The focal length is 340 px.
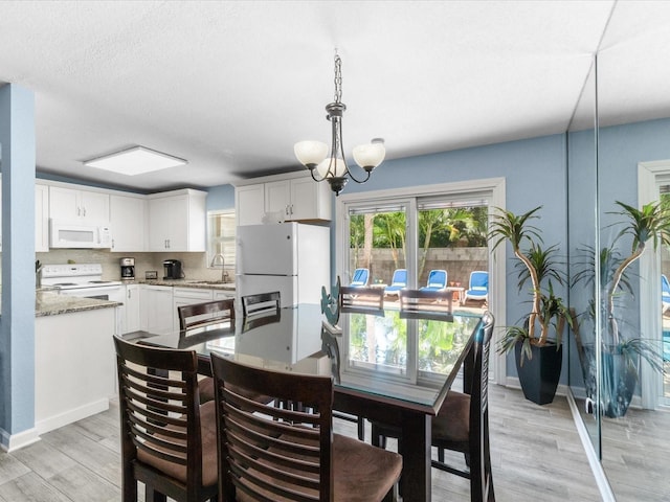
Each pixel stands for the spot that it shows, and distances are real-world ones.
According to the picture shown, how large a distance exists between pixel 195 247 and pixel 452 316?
4075 mm

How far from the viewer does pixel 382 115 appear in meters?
2.71

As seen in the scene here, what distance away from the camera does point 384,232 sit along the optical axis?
157 inches

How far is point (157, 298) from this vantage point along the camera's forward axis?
505 centimetres

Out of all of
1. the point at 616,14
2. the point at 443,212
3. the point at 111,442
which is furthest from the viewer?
the point at 443,212

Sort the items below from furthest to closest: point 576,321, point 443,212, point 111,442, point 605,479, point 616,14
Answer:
point 443,212 > point 576,321 > point 111,442 > point 605,479 > point 616,14

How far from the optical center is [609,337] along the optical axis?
1.88m

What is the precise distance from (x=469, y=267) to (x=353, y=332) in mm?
2028

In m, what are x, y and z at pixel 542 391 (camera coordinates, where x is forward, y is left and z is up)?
(2.86, -1.72, -1.17)

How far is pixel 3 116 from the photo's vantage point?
2252 mm

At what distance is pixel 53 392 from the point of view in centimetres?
251

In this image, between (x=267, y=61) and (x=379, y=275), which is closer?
(x=267, y=61)

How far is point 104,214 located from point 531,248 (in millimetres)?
5509

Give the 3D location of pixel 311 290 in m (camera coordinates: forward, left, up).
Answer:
(3.89, 0.27, -0.44)

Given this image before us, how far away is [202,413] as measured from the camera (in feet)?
4.91

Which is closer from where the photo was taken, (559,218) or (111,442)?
(111,442)

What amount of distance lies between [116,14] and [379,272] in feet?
10.4

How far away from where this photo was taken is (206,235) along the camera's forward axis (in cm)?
543

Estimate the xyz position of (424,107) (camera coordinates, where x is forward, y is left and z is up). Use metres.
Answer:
(2.56, -0.66, 1.07)

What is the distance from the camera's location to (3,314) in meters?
2.22

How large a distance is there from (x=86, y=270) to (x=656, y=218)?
614cm

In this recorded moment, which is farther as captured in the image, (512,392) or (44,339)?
(512,392)

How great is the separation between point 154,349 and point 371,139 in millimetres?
2697
